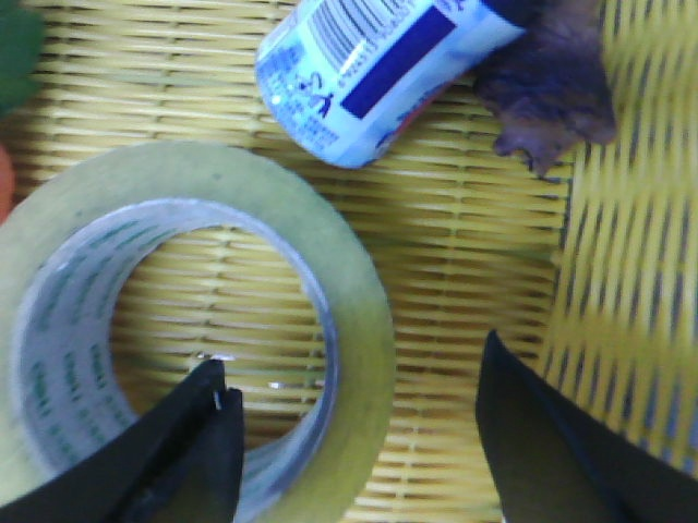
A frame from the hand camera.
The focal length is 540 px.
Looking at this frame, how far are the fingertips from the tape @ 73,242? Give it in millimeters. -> about 83 millimeters
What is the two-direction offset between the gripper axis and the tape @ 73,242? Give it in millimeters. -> left 73 millimeters, up 24 millimeters
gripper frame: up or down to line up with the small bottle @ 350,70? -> up
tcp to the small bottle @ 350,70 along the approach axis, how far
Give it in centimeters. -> about 4.7 centimeters
